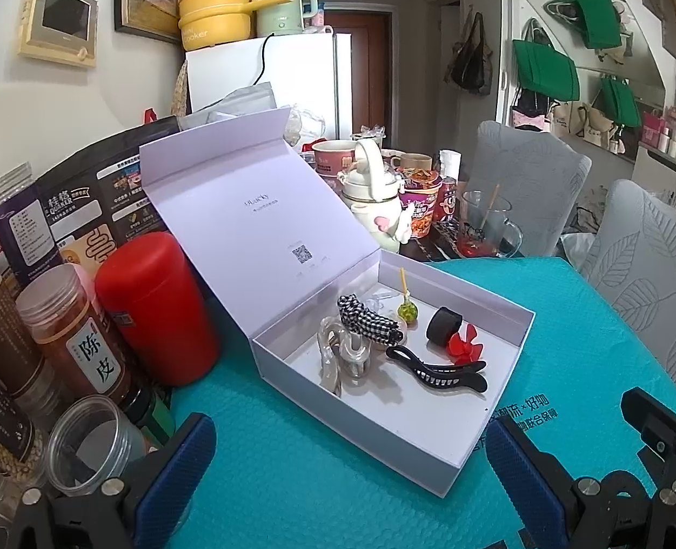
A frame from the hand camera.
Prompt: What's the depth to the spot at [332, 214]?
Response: about 43.0 centimeters

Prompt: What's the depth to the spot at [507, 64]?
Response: about 147.3 centimeters

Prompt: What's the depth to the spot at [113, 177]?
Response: about 30.4 centimeters

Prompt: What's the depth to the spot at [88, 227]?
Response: about 29.4 centimeters

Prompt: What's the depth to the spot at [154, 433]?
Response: about 24.8 centimeters

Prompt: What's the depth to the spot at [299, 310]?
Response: about 35.1 centimeters

